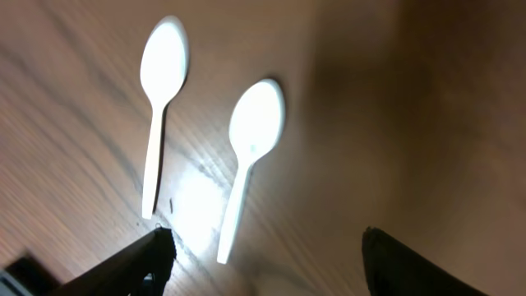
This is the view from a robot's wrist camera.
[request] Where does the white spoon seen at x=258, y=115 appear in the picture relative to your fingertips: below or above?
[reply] above
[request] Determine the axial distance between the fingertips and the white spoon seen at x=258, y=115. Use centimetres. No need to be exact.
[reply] 13 centimetres
